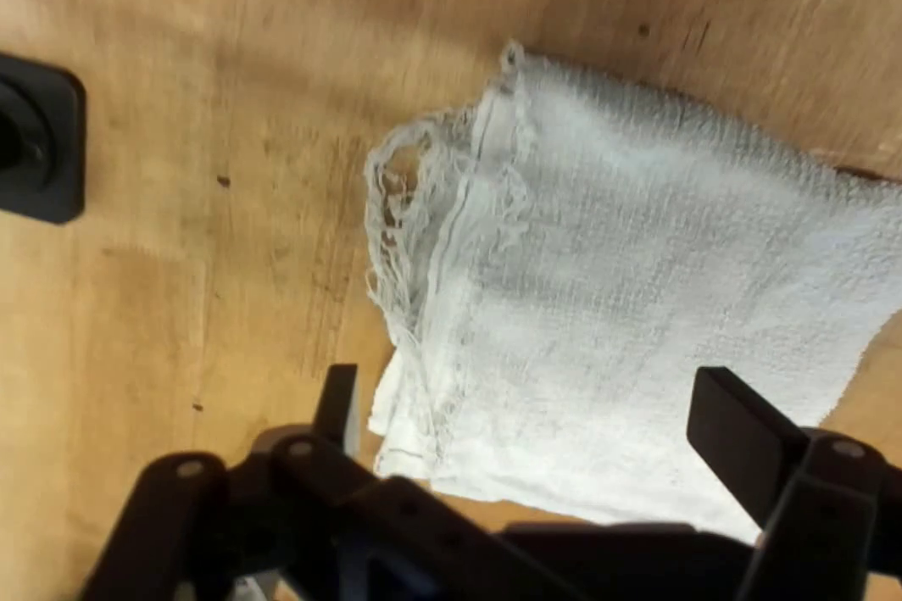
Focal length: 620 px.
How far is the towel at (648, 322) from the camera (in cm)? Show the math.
Physical span ≈ 24.1 cm
Edges: (367, 233), (845, 385)
Span in pixels = sqrt((845 - 367)^2 + (385 - 233)^2) = 502 px
Depth = focal length * physical span / span in pixels = 620 * 24.1 / 502 = 29.8 cm
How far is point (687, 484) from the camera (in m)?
0.333
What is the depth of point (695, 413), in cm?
15.8
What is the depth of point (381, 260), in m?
0.300
